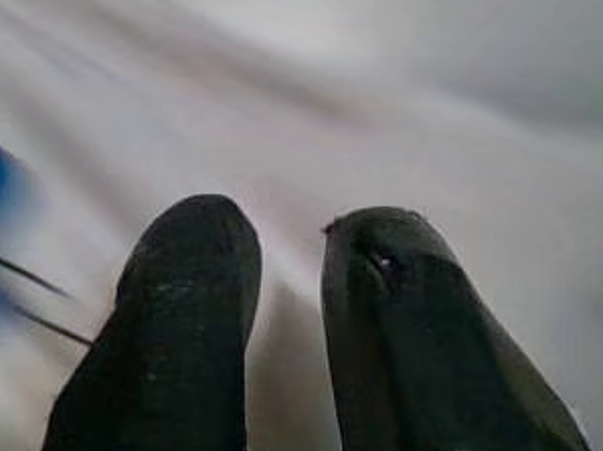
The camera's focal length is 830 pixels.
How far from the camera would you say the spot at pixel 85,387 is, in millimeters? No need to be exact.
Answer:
It's roughly 67 mm from the lens.
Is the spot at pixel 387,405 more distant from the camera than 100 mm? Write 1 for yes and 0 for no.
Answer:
0
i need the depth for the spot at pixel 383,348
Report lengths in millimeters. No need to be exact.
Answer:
It's roughly 71 mm from the lens.
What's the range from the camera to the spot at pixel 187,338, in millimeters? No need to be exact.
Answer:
Estimated at 69 mm.
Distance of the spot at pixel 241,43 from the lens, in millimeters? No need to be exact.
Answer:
Close to 171 mm.
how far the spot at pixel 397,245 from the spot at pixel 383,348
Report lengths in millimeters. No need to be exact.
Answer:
14 mm or so.
